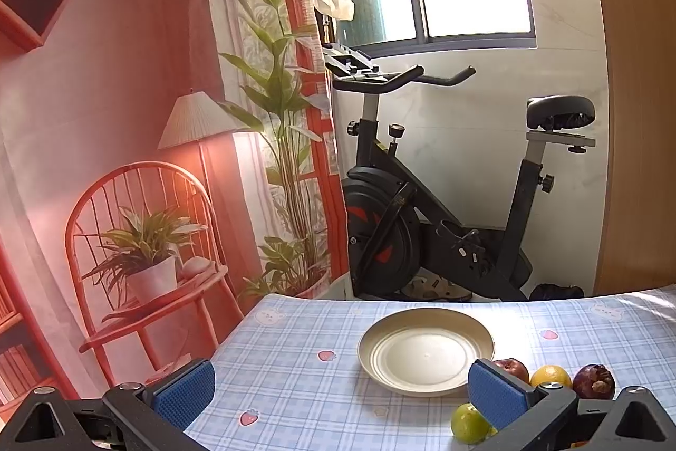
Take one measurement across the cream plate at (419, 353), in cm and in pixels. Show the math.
True size ~ 19.4 cm
Opposite edges: (357, 352), (493, 352)
Size in the image = 493 - 357 = 136 px
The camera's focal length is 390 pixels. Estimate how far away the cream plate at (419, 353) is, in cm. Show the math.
Depth = focal length * true size / size in the image = 390 * 19.4 / 136 = 55.6 cm
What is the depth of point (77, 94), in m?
0.641
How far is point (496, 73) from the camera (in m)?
1.193
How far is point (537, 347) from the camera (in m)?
0.528
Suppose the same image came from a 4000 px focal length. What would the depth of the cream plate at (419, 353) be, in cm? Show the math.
Depth = focal length * true size / size in the image = 4000 * 19.4 / 136 = 570.6 cm
